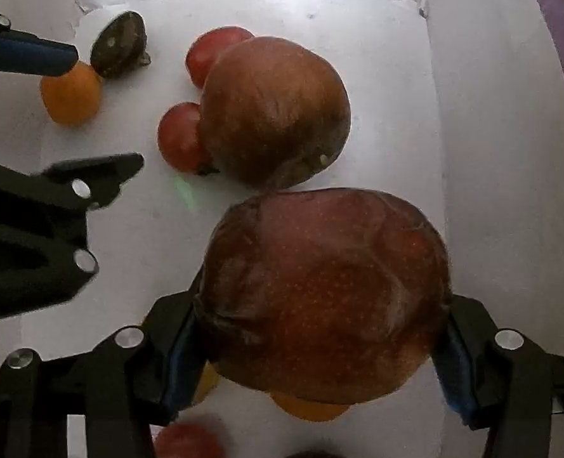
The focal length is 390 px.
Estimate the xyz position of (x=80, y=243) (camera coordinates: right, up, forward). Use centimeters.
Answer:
(-6.2, -0.6, 11.0)

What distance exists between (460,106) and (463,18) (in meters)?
0.04

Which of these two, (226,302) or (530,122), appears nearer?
(226,302)

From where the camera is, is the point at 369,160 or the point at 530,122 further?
the point at 369,160

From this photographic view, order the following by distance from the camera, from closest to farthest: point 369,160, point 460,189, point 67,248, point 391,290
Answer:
1. point 391,290
2. point 67,248
3. point 460,189
4. point 369,160

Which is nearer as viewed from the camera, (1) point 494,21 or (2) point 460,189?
(1) point 494,21

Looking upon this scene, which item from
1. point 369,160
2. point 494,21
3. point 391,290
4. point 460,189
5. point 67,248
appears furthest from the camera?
point 369,160

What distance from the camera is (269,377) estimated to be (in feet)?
0.27

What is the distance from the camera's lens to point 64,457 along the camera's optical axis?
62mm

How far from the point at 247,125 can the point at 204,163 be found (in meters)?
0.05

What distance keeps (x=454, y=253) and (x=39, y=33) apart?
26.9 cm

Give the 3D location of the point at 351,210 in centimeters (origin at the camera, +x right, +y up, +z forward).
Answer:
(1.5, 0.4, 8.4)

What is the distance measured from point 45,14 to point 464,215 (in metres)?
0.27

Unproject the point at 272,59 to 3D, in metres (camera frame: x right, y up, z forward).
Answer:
(-0.004, 0.065, 0.140)

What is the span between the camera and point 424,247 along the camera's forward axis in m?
0.08

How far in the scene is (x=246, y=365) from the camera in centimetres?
8.4

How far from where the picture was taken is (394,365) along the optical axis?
0.08 meters

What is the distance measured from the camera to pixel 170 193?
0.653 ft

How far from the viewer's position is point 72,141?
20.8 cm

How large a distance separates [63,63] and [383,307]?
0.17 meters

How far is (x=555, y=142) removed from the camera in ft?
0.32

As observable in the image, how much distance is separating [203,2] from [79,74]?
9.2 cm

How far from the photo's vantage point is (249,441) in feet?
0.58
